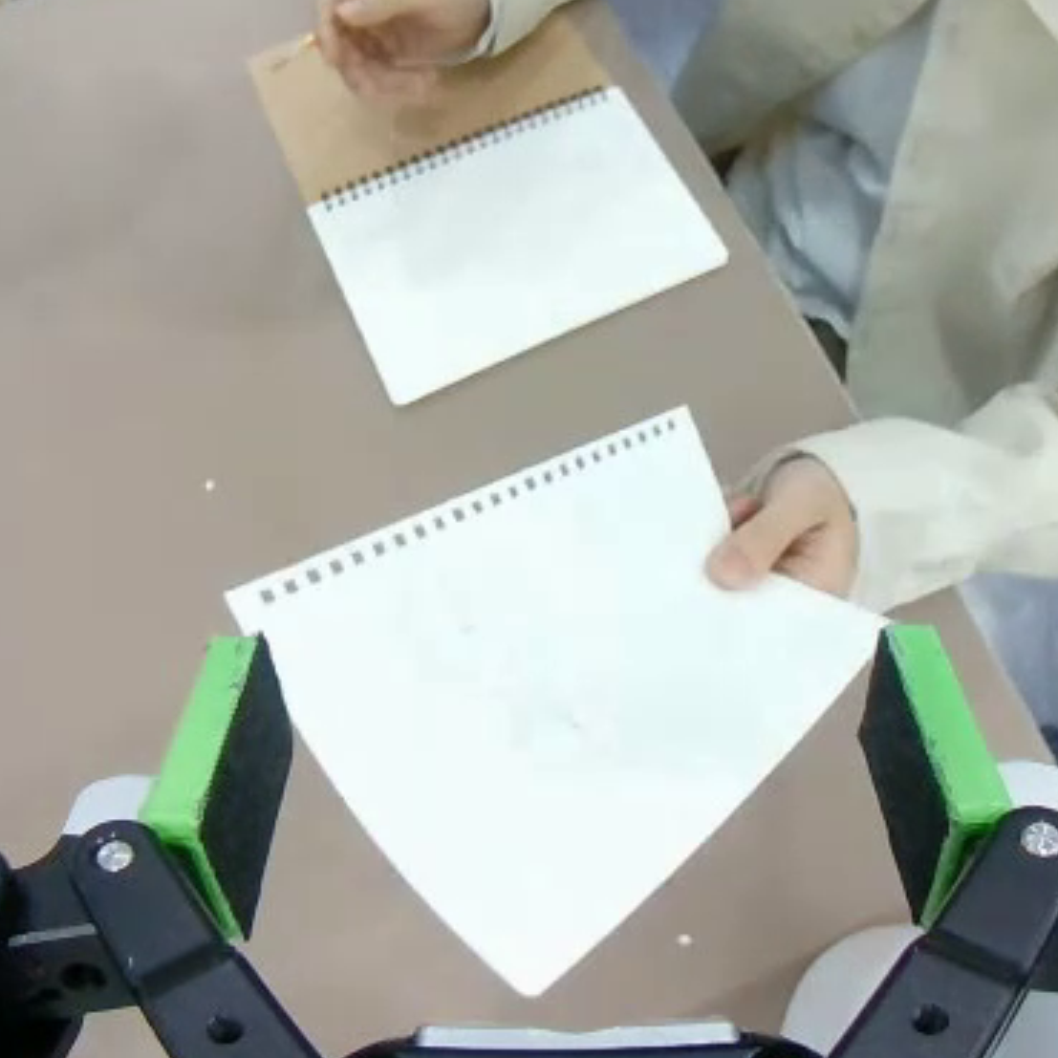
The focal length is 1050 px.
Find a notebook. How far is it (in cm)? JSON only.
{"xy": [497, 213], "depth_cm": 59.7}
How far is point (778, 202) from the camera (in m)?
0.802
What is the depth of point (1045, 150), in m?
0.525
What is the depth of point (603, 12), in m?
0.668
